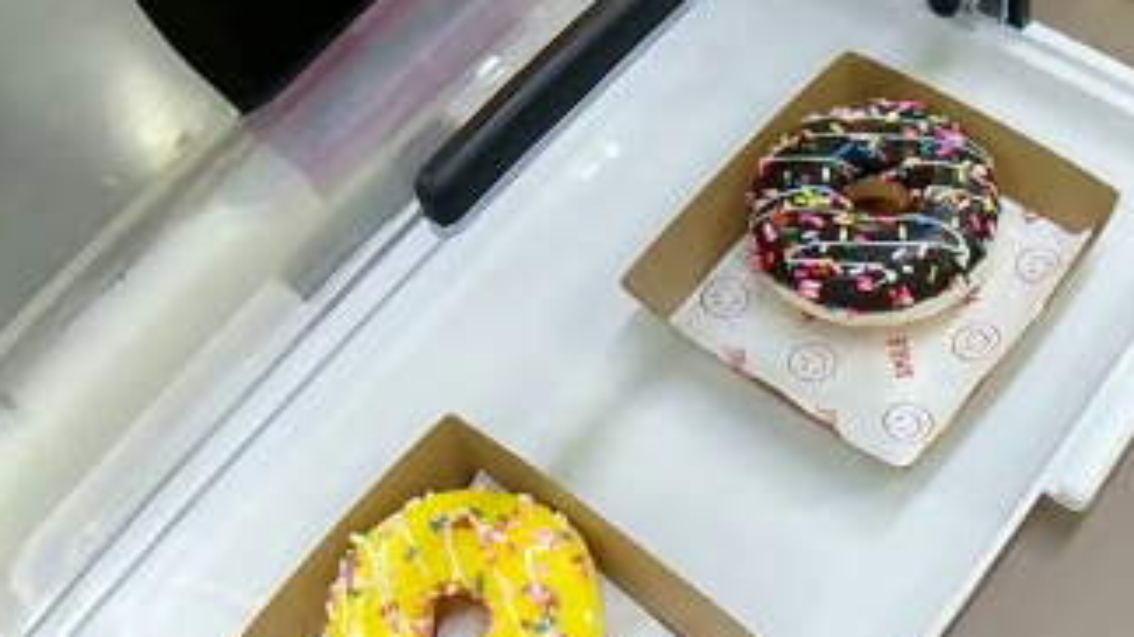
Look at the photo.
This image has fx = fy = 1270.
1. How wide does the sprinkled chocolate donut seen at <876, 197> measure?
9.1 cm
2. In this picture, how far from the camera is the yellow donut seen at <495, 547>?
40.8 cm
